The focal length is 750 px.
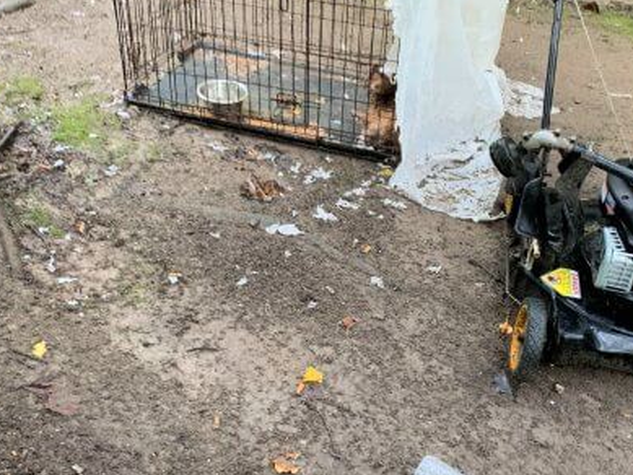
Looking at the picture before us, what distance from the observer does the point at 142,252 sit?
3.16 metres

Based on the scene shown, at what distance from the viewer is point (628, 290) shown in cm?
254

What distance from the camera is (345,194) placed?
3.64 m

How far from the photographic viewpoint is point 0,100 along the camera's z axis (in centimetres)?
403

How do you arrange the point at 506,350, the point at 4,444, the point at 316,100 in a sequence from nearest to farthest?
the point at 4,444, the point at 506,350, the point at 316,100

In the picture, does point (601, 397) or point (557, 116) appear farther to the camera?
point (557, 116)

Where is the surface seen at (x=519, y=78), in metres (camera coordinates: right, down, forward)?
(1.33, -1.04, 4.82)

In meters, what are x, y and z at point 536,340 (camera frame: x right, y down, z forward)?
(0.76, 0.36, 2.56)

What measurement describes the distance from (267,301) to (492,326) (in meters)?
0.90

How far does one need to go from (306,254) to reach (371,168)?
80 centimetres

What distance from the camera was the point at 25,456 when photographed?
2318 millimetres

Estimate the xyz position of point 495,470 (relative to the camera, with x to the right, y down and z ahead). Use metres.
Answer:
(0.58, 0.75, 2.40)

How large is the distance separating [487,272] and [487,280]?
0.17 ft

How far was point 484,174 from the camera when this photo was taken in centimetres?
370

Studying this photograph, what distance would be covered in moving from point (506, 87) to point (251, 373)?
2685 mm

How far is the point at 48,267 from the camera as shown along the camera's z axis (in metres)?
3.02

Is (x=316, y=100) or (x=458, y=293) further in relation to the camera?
(x=316, y=100)

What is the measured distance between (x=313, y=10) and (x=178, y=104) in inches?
83.9

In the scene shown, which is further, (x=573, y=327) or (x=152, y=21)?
(x=152, y=21)

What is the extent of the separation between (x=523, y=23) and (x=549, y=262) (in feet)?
11.5

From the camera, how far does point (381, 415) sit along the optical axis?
2.56 meters

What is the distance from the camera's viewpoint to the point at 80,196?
11.2 feet

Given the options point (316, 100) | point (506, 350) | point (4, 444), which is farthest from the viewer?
point (316, 100)
